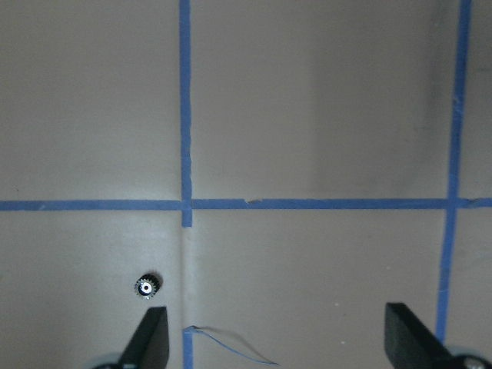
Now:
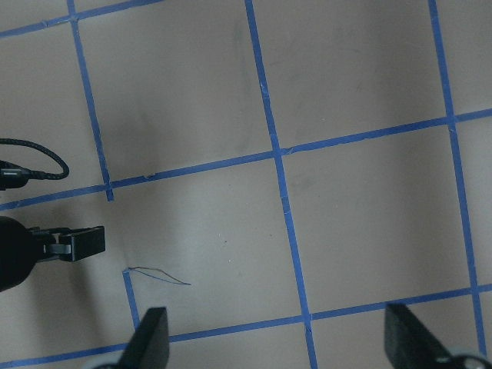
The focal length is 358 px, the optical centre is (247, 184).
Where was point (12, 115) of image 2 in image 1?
[57, 70]
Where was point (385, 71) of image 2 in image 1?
out of view
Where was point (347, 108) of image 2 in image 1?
out of view
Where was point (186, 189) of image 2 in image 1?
[303, 231]
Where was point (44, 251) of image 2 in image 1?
moved
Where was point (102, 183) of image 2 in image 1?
[179, 199]
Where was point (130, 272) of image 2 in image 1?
[194, 334]
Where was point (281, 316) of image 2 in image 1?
out of view
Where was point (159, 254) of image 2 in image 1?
[242, 315]
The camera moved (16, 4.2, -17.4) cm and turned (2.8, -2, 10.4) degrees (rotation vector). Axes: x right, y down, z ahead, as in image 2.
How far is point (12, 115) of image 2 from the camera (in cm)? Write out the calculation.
Same point in image 1: (57, 70)
Lens distortion: small
With the camera's turn undone = (57, 70) rotated by (-2.8, 2, -10.4) degrees = (60, 125)
Shift in x = 60 - 12 = 48 px
Pixels from centre = 60 - 247 = -187 px
Depth = (focal length * move right - pixels from centre * move ahead) / shift = (358 * 16 - (-187) * (-17.4)) / 48 = (5728 - 3253.8) / 48 = 2474.2 / 48 = 51.5 cm
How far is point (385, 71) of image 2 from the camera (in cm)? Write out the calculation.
Same point in image 1: out of view, so can't triangulate
Depth ≈ 48.1 cm
